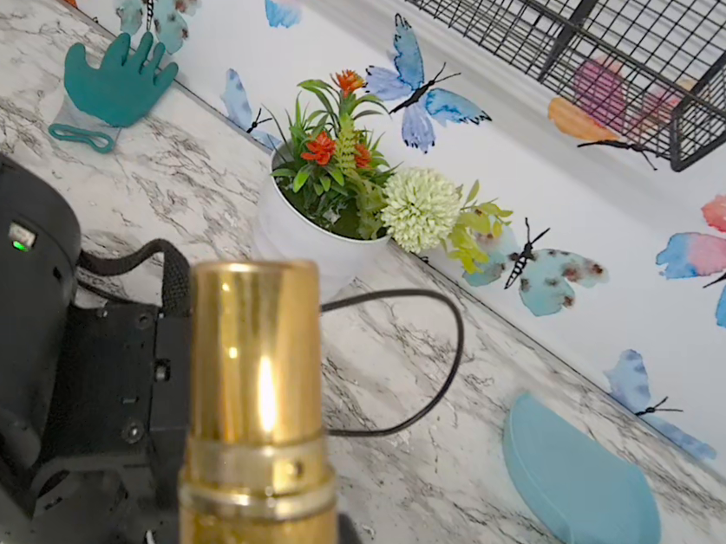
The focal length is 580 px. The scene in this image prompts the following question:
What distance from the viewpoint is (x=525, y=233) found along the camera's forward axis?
68.8 centimetres

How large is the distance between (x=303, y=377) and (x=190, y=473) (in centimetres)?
1.7

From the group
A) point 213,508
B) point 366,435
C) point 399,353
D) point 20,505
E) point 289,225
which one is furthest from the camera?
point 399,353

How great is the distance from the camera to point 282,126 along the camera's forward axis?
72.7 centimetres

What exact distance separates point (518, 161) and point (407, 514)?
1.153 ft

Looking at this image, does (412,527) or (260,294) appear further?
(412,527)

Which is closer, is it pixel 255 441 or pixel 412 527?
pixel 255 441

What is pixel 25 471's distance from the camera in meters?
0.13

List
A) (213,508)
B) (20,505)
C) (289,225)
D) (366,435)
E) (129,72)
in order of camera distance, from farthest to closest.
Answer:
(129,72) → (366,435) → (289,225) → (20,505) → (213,508)

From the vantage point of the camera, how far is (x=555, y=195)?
0.66 m

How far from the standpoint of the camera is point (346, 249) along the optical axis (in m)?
0.49

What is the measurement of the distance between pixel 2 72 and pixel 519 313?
0.65m

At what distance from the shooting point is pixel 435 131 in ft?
2.19

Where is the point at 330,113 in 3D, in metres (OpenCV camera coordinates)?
(-0.029, -0.126, 0.489)

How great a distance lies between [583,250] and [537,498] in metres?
0.25

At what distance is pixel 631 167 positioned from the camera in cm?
62.0

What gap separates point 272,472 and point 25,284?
9.0 cm

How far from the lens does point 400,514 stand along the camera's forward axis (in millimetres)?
490

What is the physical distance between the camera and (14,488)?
127mm

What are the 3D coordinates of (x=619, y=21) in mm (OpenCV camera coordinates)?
(211, -201, 536)

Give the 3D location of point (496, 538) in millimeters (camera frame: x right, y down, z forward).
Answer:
(101, 199, 524)

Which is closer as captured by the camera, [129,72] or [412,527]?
[412,527]

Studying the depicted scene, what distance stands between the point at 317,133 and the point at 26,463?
0.38 meters
